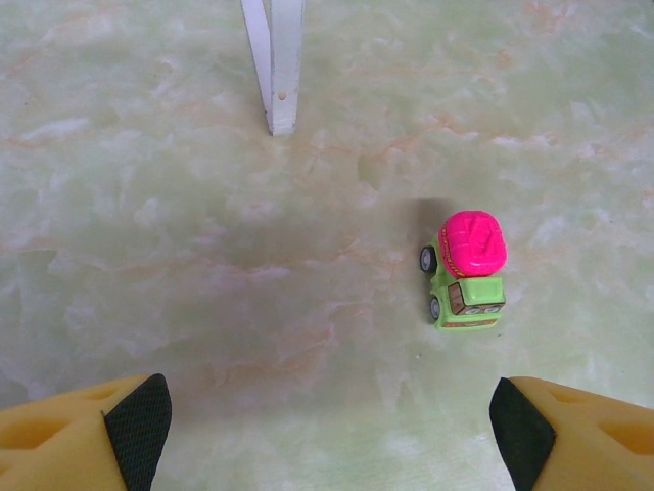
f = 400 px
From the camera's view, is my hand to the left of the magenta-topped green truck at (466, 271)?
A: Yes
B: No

A

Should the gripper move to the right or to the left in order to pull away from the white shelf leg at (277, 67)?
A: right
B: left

A

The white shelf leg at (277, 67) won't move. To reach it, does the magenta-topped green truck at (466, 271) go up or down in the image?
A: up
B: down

A

